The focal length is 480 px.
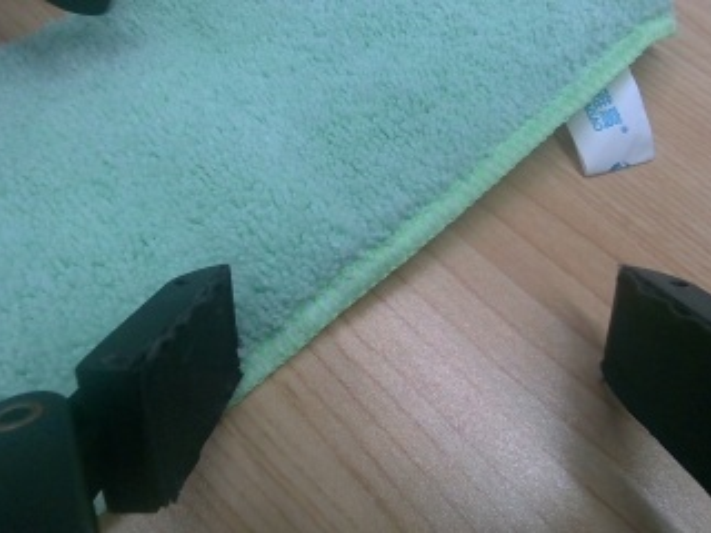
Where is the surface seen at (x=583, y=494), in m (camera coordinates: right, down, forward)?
(0.043, 0.043, 0.088)

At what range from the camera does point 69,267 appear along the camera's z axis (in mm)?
98

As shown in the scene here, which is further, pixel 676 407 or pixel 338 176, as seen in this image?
pixel 338 176

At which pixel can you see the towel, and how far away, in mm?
[185, 143], 110 mm

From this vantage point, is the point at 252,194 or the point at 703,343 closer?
the point at 703,343

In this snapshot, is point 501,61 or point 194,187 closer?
point 194,187

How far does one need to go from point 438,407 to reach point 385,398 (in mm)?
11

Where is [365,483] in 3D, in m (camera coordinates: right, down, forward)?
(0.002, 0.041, 0.091)

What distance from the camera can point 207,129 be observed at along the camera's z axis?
4.40 inches

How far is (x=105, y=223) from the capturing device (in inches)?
4.02

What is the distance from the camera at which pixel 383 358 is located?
103 mm

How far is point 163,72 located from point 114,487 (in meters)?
0.103

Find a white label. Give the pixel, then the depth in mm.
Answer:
(609, 134), 122 mm

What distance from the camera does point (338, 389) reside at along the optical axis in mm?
100

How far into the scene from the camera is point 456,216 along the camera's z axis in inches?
4.46

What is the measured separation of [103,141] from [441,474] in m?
0.103

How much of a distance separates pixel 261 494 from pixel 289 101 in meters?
0.085

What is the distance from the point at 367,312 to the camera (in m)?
0.108

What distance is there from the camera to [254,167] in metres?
0.105
